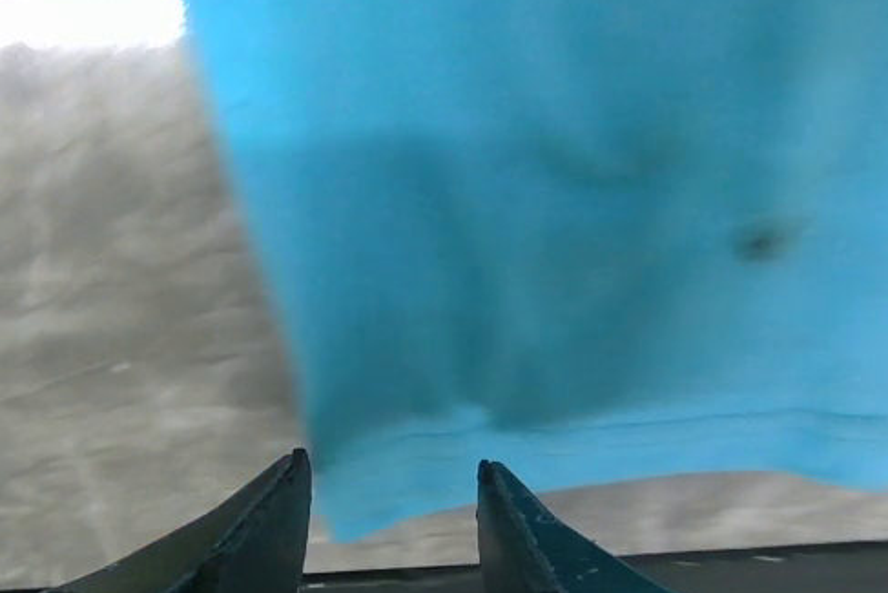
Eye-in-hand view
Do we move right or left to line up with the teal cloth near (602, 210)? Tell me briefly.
Right.

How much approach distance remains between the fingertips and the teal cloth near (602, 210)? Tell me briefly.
Estimated 29 mm.

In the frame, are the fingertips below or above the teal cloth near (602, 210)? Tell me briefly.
In the frame, the fingertips are below the teal cloth near (602, 210).

